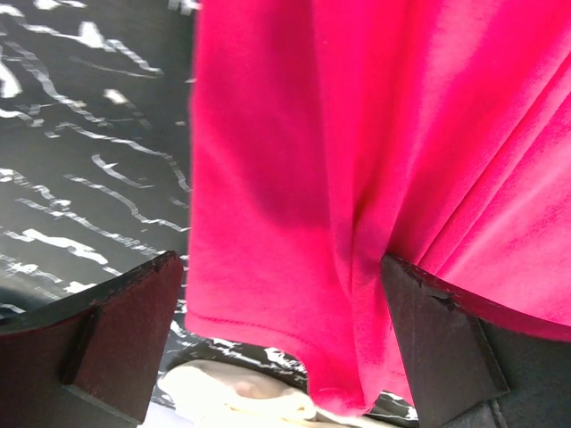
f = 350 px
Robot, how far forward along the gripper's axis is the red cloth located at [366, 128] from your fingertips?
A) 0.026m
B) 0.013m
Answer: B
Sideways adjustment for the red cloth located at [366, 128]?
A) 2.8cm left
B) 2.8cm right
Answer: B
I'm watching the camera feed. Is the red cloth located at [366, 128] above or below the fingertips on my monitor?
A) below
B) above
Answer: B
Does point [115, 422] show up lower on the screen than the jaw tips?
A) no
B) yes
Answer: B
